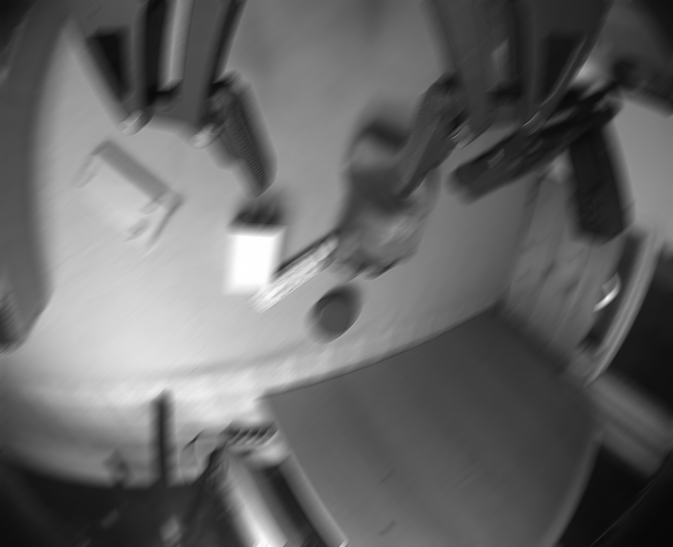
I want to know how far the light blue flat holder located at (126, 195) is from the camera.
approximately 5.0 in
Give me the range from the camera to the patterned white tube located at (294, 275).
approximately 8.4 in
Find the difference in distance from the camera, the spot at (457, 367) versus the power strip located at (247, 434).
approximately 4.1 in
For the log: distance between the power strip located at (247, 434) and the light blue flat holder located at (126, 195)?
approximately 11.9 in
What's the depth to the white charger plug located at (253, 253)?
approximately 6.9 in
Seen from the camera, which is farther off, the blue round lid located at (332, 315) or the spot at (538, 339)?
the spot at (538, 339)
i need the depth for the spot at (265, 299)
approximately 8.1 in
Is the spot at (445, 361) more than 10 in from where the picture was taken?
yes
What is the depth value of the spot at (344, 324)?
approximately 10.4 in
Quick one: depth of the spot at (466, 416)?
approximately 11.1 in
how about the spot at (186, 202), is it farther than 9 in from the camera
no
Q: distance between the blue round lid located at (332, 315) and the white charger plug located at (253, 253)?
approximately 4.4 in
